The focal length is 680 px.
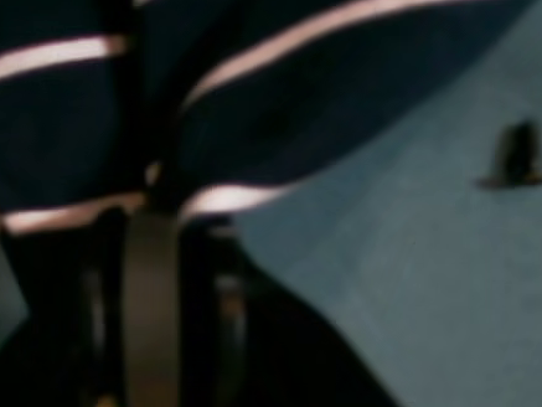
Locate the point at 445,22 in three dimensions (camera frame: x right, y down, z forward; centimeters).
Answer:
(3.4, -3.5, 14.7)

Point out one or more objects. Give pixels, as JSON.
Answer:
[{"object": "striped cloth", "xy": [127, 72]}]

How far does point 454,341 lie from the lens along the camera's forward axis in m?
0.175

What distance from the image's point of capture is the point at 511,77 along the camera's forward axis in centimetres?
17.0

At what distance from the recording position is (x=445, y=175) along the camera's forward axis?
0.172m

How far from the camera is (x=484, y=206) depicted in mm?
173

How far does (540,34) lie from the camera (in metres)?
0.169

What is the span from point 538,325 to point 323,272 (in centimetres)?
5.4

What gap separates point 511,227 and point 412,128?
0.111 ft

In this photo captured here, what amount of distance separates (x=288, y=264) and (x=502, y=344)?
0.057 metres

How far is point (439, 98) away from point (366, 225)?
1.32 inches

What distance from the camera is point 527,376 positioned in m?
0.176

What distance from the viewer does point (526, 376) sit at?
0.176m

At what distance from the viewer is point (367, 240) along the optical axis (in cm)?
17.3

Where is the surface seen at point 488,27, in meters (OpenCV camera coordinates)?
(0.043, -0.035, 0.152)
